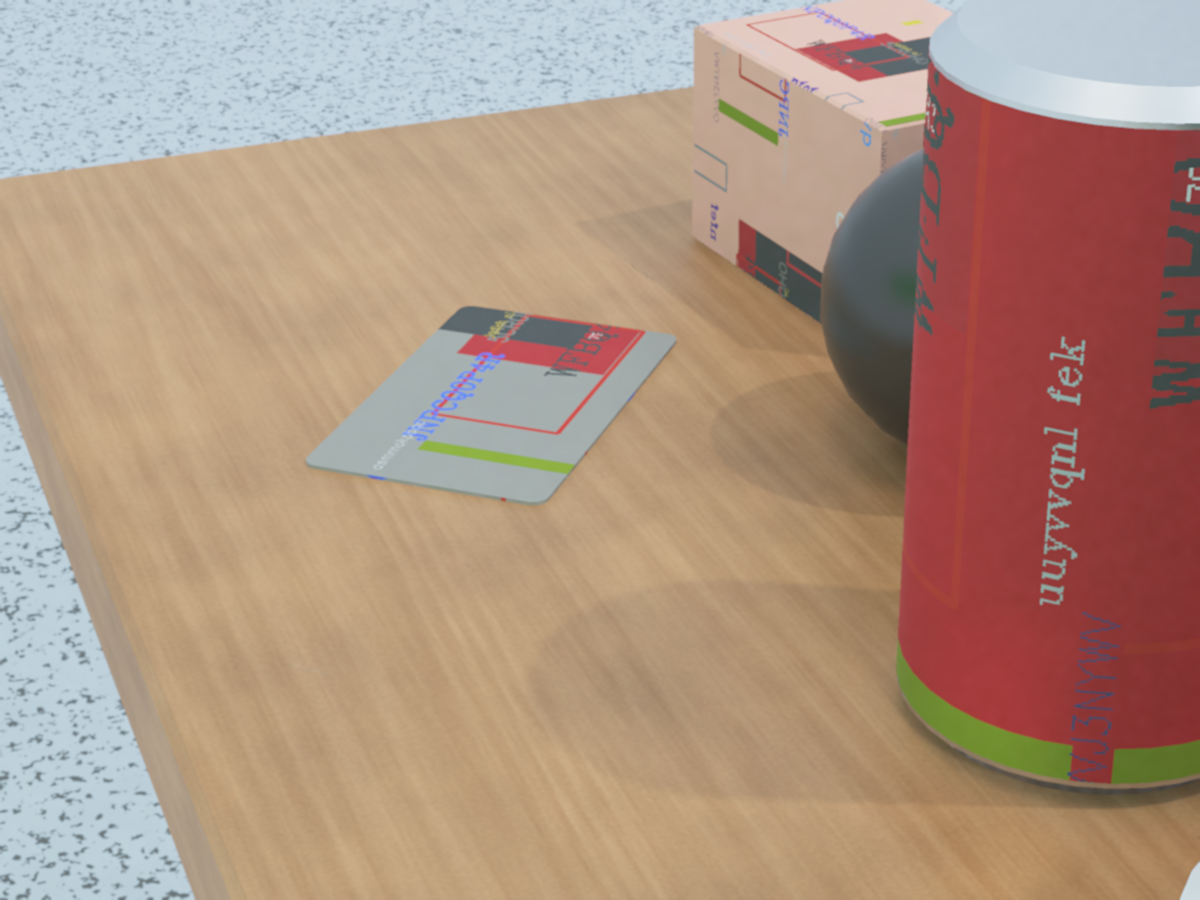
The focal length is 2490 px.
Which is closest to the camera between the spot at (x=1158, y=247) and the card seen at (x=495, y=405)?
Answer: the spot at (x=1158, y=247)
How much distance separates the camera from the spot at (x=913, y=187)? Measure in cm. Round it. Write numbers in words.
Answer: forty-nine centimetres
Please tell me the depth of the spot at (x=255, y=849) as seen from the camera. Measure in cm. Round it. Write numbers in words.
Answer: forty centimetres
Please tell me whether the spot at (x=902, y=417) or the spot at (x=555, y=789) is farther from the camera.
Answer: the spot at (x=902, y=417)
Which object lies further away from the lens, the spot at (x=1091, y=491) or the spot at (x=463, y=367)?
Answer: the spot at (x=463, y=367)
